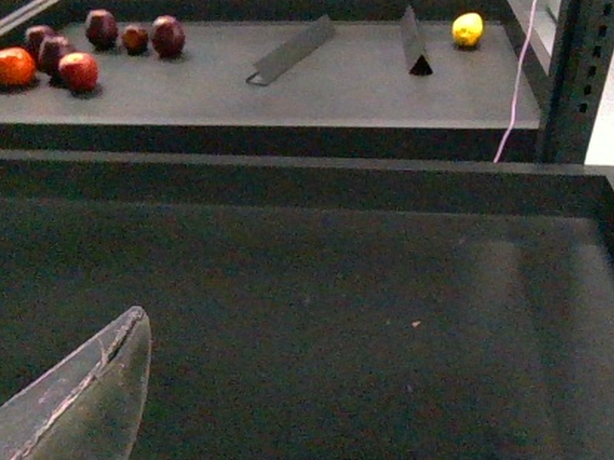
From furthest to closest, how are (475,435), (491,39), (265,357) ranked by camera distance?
(491,39) → (265,357) → (475,435)

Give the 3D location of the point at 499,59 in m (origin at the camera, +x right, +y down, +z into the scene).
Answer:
(0.399, -0.354, 1.184)

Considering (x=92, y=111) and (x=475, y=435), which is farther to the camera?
(x=92, y=111)

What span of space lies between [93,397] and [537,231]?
0.757m

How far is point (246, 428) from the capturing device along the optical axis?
1.811 ft

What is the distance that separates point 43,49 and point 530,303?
109.2 centimetres

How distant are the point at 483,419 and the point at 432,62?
0.841m

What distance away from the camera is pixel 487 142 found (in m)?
0.841

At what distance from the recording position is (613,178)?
73.7 cm

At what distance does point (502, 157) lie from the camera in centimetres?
84.8

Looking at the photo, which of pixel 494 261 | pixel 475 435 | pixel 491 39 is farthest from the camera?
pixel 491 39

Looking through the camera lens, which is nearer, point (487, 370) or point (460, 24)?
point (487, 370)

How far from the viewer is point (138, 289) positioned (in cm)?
71.5

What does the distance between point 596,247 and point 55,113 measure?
3.140ft

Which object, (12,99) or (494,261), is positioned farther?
(12,99)

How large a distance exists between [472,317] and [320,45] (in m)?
0.872

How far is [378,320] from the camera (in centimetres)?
65.2

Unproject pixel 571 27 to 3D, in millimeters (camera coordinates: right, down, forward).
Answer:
(320, -245, 679)

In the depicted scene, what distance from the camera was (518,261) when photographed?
0.716m

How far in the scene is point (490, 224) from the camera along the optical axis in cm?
77.9

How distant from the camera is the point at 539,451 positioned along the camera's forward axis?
1.671 feet

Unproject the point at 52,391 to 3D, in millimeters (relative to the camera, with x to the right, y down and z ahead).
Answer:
(-33, 21, 81)

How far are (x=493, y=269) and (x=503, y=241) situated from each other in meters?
0.061
